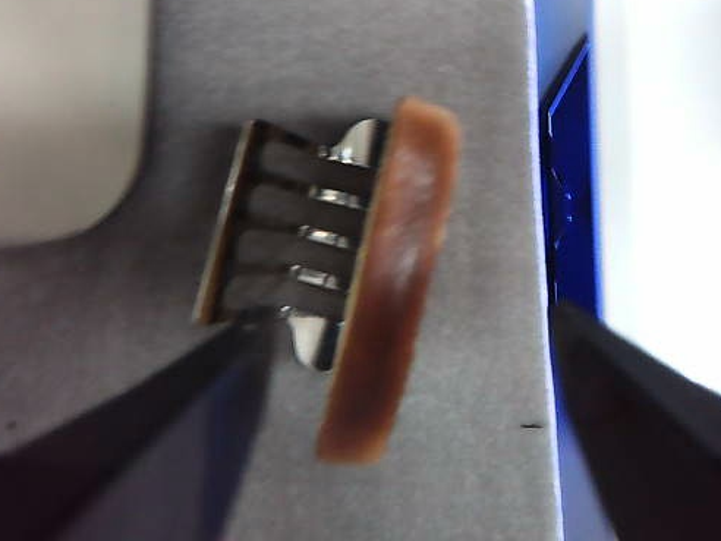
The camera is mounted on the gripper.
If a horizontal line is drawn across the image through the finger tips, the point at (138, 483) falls below it.
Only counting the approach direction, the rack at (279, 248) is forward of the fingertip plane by 7 in.
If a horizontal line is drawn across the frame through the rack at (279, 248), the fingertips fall below it.
